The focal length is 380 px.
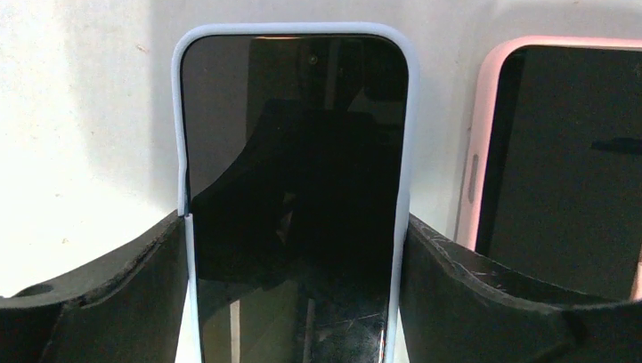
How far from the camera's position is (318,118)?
0.12 m

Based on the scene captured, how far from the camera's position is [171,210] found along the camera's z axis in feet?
0.49

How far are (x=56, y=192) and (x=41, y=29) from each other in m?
0.06

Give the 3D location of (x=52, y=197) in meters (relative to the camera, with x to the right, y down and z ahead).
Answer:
(-0.104, 0.006, 0.142)

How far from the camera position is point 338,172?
0.424 ft

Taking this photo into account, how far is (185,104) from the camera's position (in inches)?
5.00

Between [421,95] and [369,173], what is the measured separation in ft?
0.14

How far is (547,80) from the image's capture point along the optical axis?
0.464 ft

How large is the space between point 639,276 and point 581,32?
0.10 m

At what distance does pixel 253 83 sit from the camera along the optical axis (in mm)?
124

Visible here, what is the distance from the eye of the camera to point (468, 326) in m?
0.08

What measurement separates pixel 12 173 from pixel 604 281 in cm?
23.8

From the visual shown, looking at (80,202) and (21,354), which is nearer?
(21,354)

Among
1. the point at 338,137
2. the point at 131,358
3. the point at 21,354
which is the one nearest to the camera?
the point at 21,354

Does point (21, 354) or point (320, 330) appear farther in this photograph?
point (320, 330)

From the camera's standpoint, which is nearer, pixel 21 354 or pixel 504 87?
pixel 21 354

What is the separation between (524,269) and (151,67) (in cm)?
16.4

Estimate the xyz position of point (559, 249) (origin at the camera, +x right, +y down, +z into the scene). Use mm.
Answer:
(95, 27, 157)

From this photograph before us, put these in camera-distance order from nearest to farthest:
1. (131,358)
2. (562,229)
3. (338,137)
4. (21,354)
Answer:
1. (21,354)
2. (131,358)
3. (338,137)
4. (562,229)

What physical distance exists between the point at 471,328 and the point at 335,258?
0.205 ft

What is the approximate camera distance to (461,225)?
0.16 m

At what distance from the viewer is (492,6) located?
0.14m

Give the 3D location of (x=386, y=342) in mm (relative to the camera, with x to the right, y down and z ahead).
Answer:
(24, 60, 145)
